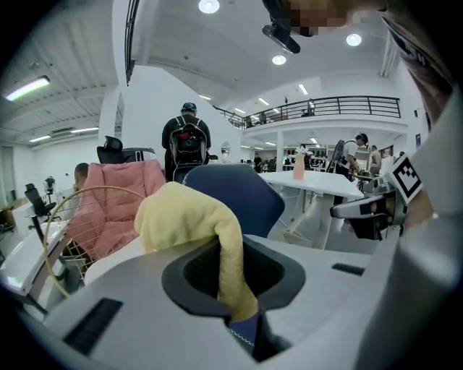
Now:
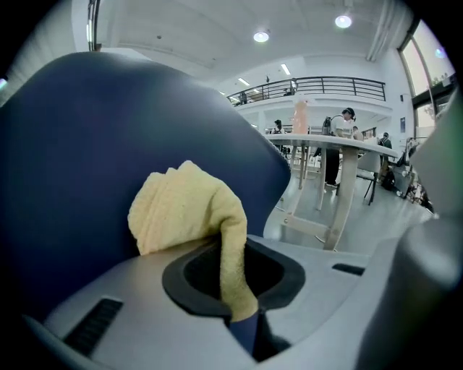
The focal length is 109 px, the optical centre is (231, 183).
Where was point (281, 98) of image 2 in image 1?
[299, 119]
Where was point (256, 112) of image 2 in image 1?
[275, 132]
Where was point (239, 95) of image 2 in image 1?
[259, 114]
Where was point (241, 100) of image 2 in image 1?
[260, 120]
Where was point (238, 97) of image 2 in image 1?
[258, 116]
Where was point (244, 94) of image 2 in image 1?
[263, 114]
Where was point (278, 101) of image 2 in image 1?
[296, 122]
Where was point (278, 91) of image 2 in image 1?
[296, 112]
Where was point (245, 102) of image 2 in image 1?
[265, 122]
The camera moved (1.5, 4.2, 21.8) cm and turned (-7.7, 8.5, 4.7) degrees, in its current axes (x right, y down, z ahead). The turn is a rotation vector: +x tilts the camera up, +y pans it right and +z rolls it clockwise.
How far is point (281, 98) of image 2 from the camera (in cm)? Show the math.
Match in image 1: (299, 119)
Lens distortion: too large to triangulate
Depth ≈ 375.6 cm
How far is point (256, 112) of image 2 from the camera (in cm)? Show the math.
Match in image 1: (275, 132)
Lens distortion: too large to triangulate
Depth ≈ 481.3 cm
